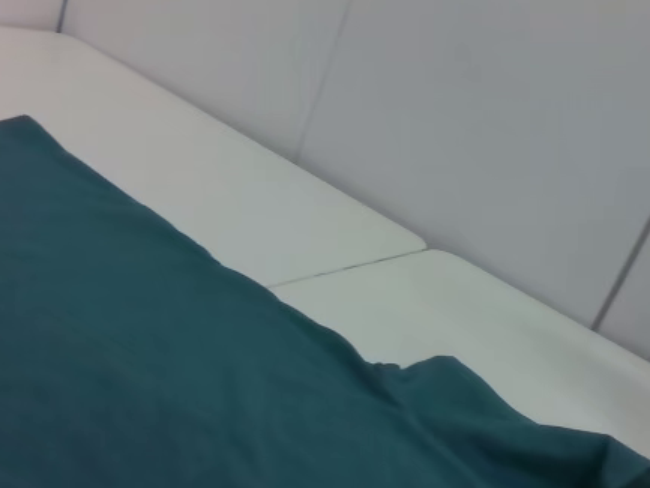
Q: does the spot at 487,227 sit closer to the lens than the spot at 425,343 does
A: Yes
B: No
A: B
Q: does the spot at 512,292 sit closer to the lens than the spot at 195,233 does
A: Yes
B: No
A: B
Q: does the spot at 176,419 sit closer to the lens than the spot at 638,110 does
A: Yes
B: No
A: A
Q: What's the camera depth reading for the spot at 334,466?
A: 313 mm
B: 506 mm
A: B
